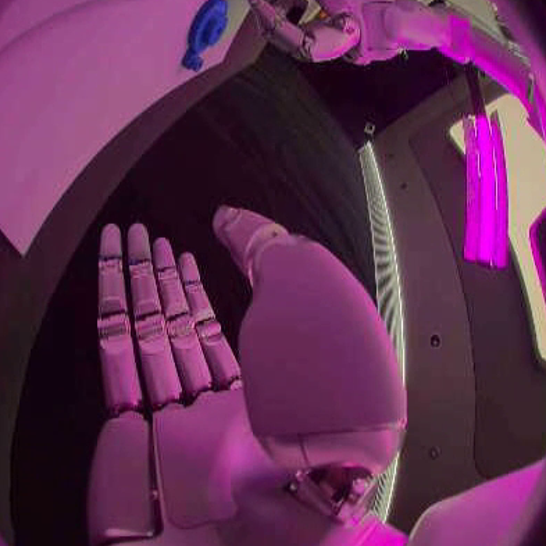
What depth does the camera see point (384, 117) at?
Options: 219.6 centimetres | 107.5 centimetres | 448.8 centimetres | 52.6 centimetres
219.6 centimetres
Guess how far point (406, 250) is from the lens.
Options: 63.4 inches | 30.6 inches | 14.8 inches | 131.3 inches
63.4 inches
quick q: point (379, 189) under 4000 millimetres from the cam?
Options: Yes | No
Yes
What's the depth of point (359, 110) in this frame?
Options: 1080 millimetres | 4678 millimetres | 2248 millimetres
2248 millimetres
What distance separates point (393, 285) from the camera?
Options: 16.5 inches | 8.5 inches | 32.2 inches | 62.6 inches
62.6 inches
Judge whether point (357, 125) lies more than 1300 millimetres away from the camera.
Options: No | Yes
Yes
